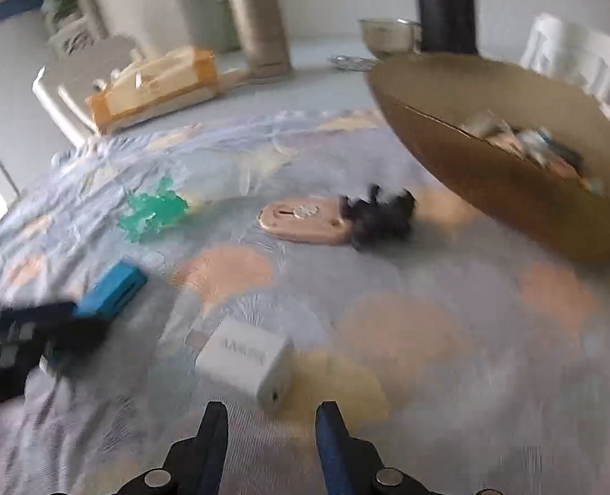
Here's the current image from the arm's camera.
[INFO] the spot at pixel (x=537, y=324) distance from lens: 0.14 metres.
[INFO] the spot at pixel (x=323, y=269) distance from viewpoint: 0.18 metres.
[INFO] camera-to-spot at pixel (x=378, y=100) distance: 0.19 metres.
[INFO] the spot at pixel (x=275, y=63) distance from viewpoint: 0.48 metres.
[INFO] distance between the spot at pixel (x=537, y=324) and the spot at pixel (x=487, y=436): 0.07 metres.
[INFO] range to the spot at pixel (x=487, y=436): 0.10 metres.
[INFO] the spot at pixel (x=323, y=269) ↔ the spot at pixel (x=378, y=100) distance: 0.11 metres.
